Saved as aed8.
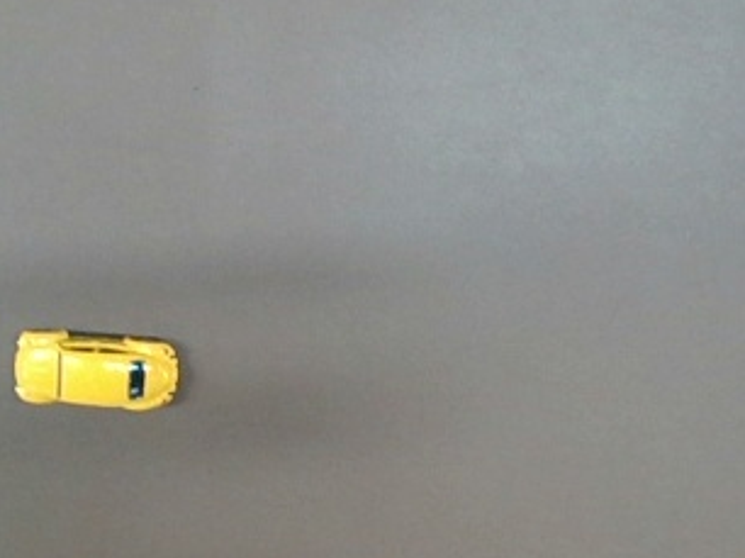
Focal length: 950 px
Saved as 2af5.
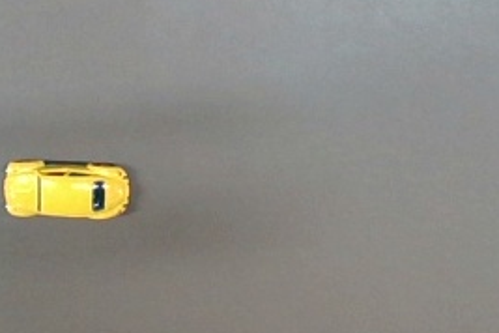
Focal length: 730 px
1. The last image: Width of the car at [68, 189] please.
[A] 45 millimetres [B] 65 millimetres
A
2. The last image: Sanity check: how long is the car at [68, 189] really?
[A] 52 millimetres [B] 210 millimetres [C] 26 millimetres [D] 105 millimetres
D
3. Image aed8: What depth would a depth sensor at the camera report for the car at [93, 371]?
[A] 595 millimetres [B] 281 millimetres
A
